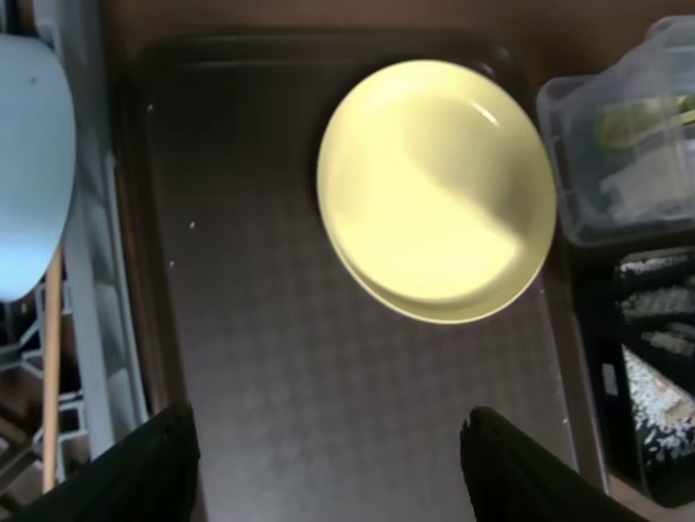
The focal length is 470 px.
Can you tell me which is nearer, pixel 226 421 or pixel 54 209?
pixel 54 209

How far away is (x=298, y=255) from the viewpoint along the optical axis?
0.31m

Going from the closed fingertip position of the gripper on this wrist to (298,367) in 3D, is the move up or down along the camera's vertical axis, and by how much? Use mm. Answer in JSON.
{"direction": "down", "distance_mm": 35}

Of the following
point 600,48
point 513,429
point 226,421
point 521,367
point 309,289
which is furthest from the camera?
point 600,48

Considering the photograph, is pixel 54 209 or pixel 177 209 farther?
pixel 177 209

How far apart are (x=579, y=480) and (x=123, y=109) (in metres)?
0.30

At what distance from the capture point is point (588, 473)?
359 millimetres

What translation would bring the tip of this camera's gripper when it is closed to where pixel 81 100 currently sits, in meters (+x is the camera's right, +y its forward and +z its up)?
(-0.123, 0.124, 0.110)

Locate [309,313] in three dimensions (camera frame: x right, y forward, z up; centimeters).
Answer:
(-2.6, 31.0, -3.5)

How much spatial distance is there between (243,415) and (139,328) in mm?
83

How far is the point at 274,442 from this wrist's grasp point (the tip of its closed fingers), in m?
0.22

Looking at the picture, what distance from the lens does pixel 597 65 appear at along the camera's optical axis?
0.41m

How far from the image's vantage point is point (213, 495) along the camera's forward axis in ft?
0.92

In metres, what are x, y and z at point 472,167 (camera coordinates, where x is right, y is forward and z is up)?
(0.094, 0.357, 0.070)

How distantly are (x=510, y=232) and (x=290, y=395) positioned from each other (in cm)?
20.2

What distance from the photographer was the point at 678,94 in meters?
0.40

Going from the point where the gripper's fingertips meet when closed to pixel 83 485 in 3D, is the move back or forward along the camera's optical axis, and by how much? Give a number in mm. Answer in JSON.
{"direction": "back", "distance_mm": 35}

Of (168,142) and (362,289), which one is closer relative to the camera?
(168,142)

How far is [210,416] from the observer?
0.930 ft

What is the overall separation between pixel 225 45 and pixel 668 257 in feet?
1.31

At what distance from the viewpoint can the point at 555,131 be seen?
1.265ft

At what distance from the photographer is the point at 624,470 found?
0.35 meters

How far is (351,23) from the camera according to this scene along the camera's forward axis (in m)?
0.34

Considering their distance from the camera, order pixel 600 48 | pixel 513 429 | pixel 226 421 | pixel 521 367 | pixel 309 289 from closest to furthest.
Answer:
pixel 513 429 < pixel 226 421 < pixel 309 289 < pixel 521 367 < pixel 600 48

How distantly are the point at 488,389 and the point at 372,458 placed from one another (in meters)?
0.10

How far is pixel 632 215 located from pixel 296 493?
1.067ft

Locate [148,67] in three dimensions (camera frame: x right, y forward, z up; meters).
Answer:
(-0.126, 0.291, 0.122)
